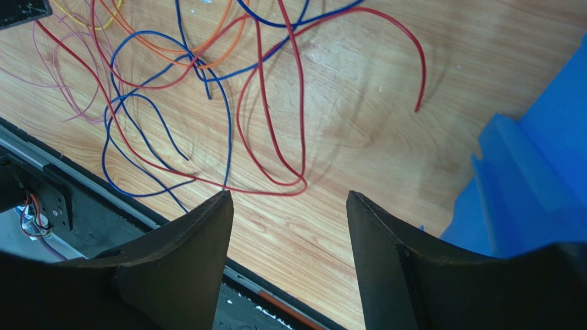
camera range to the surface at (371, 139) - 181 mm
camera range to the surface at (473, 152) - 159 mm
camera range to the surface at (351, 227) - 137 mm
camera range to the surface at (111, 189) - 337 mm
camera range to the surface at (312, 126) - 194 mm
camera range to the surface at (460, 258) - 63 mm
